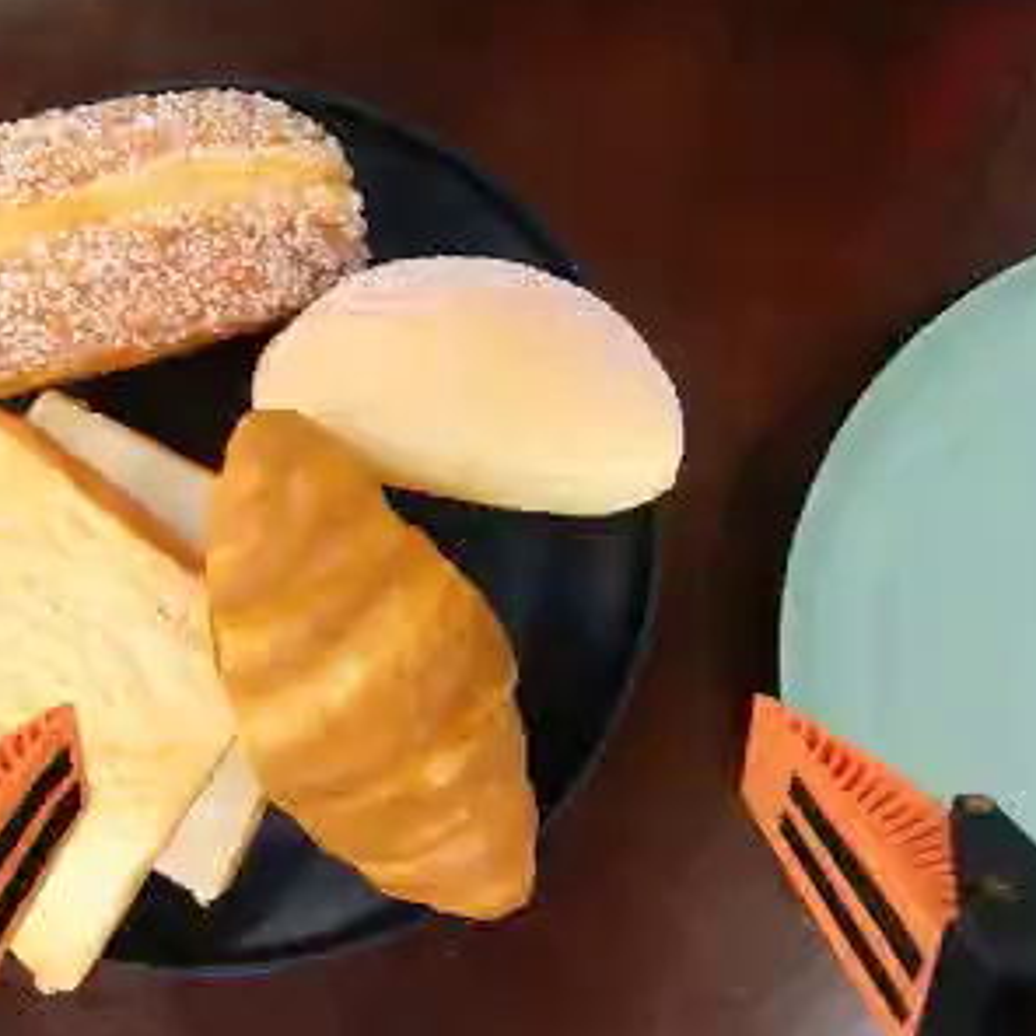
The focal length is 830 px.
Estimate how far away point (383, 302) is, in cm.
20.4
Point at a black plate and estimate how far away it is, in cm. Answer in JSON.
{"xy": [565, 579], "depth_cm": 25.0}
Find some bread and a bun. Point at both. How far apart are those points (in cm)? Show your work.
Bread: at (362, 656), depth ~ 18.4 cm
Bun: at (488, 379), depth ~ 20.3 cm
Gap in the image plane ~ 7.1 cm
Depth gap = 20.3 - 18.4 = 1.9 cm
Straight-line distance = sqrt(gap in the image plane**2 + depth gap**2) = sqrt(7.1**2 + 1.9**2) = 7.3 cm
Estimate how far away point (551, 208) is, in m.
0.263
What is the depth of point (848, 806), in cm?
13.8
